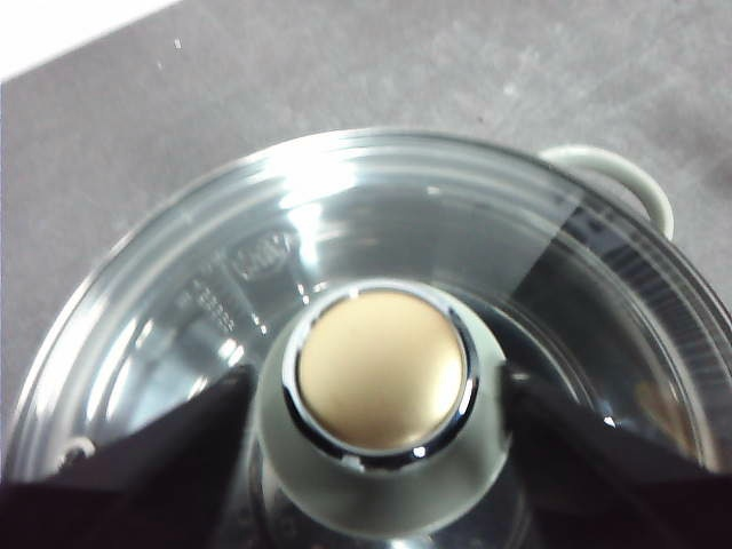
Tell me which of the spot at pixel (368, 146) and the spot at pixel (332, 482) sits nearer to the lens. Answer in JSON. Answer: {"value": "spot at pixel (332, 482)"}
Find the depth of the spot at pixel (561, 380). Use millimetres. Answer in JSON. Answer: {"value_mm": 237}
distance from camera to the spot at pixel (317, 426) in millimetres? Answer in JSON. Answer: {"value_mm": 119}
